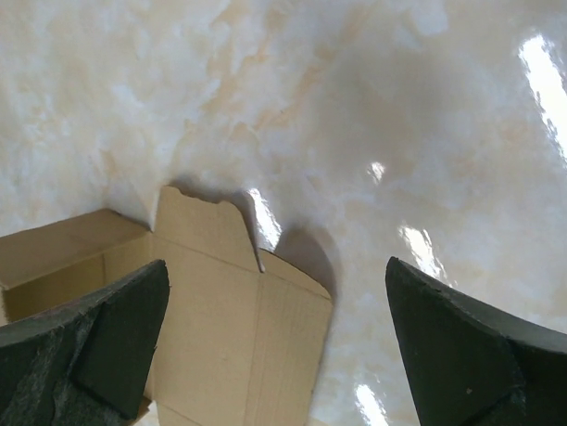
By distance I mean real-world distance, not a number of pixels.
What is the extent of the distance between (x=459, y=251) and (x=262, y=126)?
0.407 ft

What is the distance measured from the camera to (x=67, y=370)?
0.08 metres

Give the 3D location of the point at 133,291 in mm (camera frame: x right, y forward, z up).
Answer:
(-46, 112, -24)

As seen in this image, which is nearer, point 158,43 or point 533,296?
point 533,296

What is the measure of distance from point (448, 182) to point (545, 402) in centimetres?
12.9

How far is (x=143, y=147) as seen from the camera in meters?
0.24

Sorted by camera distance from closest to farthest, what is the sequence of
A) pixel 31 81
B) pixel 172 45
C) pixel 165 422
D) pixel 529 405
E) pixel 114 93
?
pixel 529 405, pixel 172 45, pixel 114 93, pixel 31 81, pixel 165 422

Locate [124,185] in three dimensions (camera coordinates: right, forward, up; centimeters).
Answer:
(-11.4, 26.2, 2.0)

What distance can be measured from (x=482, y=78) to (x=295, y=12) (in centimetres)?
9.3

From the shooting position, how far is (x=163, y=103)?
227 mm

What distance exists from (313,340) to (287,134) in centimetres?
13.2

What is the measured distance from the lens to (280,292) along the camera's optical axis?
0.24 meters

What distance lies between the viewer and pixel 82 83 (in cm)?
24.8

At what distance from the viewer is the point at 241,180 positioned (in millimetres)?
221

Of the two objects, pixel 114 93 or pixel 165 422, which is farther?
pixel 165 422

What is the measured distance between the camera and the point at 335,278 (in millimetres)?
216

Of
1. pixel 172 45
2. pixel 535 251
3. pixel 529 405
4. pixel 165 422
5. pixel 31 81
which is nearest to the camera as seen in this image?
pixel 529 405

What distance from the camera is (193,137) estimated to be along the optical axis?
226mm

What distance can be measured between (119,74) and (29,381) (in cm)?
21.4

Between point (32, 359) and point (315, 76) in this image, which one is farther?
point (315, 76)

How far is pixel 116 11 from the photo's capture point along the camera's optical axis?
0.22 metres

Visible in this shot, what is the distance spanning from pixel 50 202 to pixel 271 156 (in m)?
0.21

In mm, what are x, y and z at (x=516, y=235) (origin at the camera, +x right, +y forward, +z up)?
(111, 170, -11)
